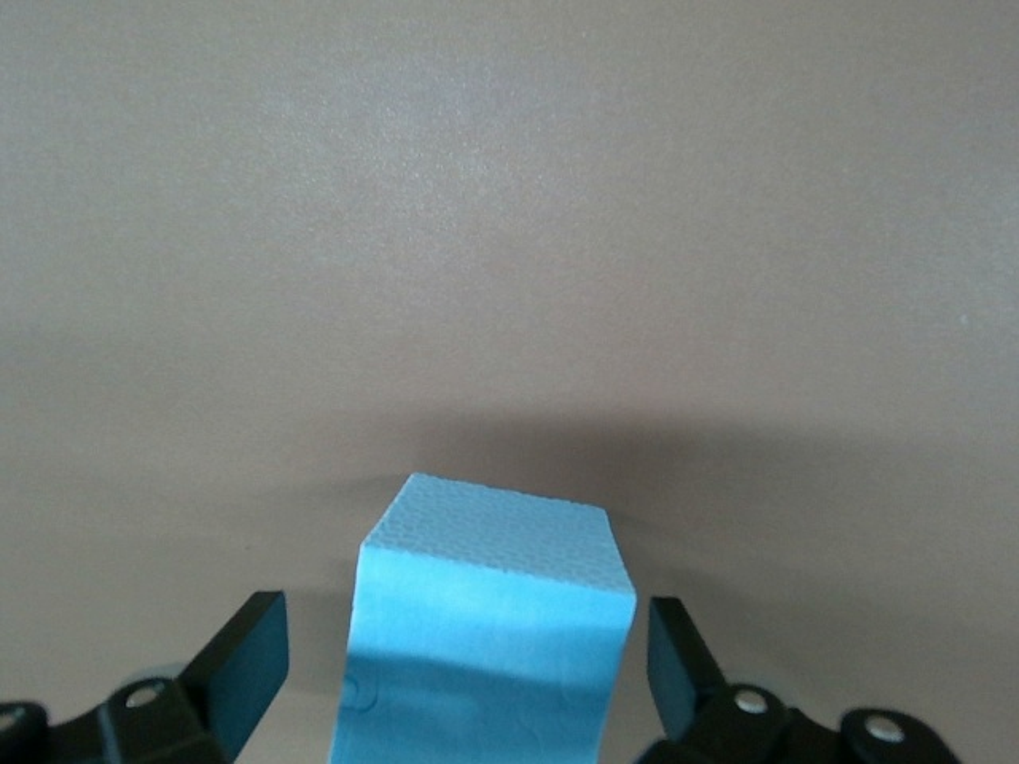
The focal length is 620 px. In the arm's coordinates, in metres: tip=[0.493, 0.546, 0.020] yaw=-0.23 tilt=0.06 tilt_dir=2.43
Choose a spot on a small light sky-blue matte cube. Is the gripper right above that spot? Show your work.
Small light sky-blue matte cube: at (486, 629)
Where the gripper would land: (472, 608)
Error right in the picture ≈ 0.007 m
Error up in the picture ≈ 0.011 m (as if seen from straight overhead; perspective puts the point's pixel below the landing spot)
Picture right, in the arm's axes = (cos(yaw), sin(yaw)) = (cos(-0.23), sin(-0.23)) = (0.974, -0.228)
Picture up, in the arm's axes = (-sin(yaw), cos(yaw)) = (0.228, 0.974)
Move = error right × picture right + error up × picture up = 0.007 × (0.974, -0.228) + 0.011 × (0.228, 0.974) = (0.009, 0.009) m
Target = tip + move = (0.493, 0.546) + (0.009, 0.009) = (0.502, 0.555) m
Distance to move = √(0.009² + 0.009²) = 0.013 m
Lined up (within 0.02 m)? 0.013 < 0.02, so yes
